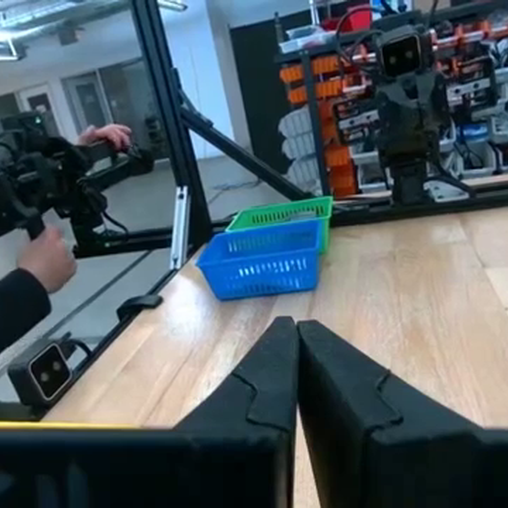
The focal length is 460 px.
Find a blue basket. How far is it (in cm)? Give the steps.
Location: (256, 261)
Edges: (201, 268), (319, 253)
Span in pixels = sqrt((319 - 201)**2 + (268 - 253)**2) = 119 px
Actual span ~ 13.7 cm
Depth = focal length * actual span / span in pixels = 460 * 13.7 / 119 = 53.0 cm
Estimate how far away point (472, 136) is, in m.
2.050
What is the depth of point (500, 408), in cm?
30.9
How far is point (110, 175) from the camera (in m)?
0.805
